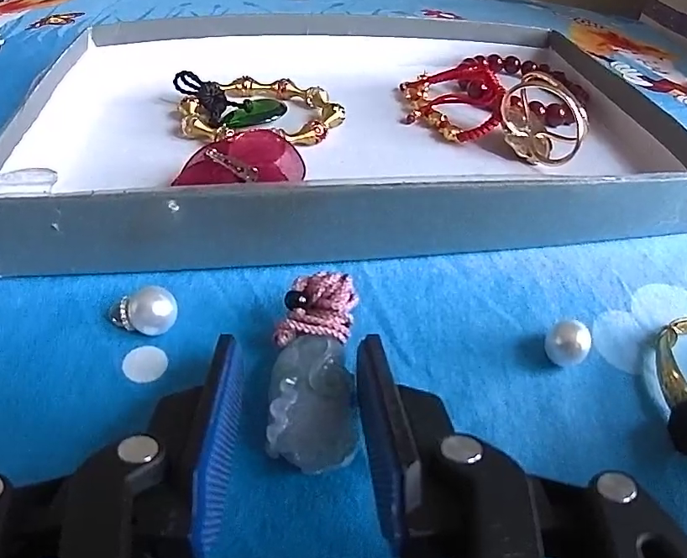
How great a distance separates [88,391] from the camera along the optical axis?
121mm

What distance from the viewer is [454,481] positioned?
7.7cm

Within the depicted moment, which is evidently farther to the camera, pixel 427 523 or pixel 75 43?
pixel 75 43

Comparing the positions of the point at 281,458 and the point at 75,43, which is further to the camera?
the point at 75,43

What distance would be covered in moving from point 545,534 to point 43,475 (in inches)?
4.21

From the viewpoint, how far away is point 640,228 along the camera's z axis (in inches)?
7.25

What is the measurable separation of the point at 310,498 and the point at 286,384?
27mm

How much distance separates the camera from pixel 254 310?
0.485 ft

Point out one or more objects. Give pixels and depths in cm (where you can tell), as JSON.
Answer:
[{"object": "grey tray", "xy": [345, 224], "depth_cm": 15.2}, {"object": "grey jade pendant", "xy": [313, 413], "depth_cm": 11.5}, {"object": "pink cord", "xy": [317, 314]}, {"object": "gold bamboo bracelet", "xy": [319, 131]}]

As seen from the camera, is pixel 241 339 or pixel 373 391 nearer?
pixel 373 391

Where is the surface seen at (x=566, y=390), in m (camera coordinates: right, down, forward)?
(0.063, 0.032, 0.135)

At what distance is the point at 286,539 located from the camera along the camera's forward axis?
101 millimetres

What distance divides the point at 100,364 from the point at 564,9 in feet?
1.986

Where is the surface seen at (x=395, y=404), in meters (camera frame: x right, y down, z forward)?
(0.010, 0.024, 0.096)

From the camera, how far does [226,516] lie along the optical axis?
0.104m

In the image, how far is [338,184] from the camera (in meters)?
0.141

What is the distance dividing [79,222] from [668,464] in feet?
0.590

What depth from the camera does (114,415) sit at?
0.117 m
